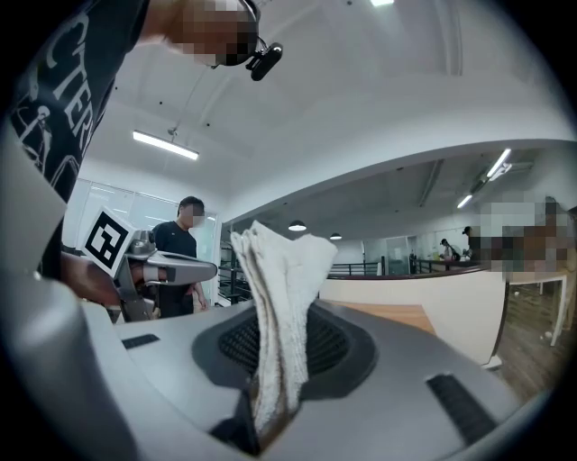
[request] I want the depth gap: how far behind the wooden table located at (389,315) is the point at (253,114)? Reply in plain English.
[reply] Approximately 1.35 m.
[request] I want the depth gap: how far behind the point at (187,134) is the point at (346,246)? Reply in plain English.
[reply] Approximately 4.72 m.
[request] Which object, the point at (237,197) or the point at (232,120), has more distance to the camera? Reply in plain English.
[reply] I'd go with the point at (237,197).
